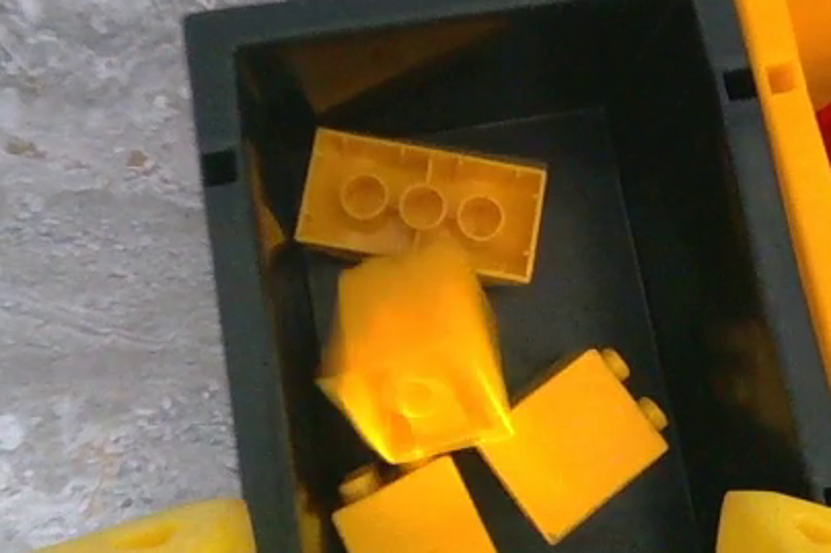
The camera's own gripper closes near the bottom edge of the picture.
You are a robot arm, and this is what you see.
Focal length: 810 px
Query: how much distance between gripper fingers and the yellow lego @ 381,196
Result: Around 0.137 meters, I'd say.
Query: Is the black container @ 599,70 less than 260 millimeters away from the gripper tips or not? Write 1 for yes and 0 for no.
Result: 1
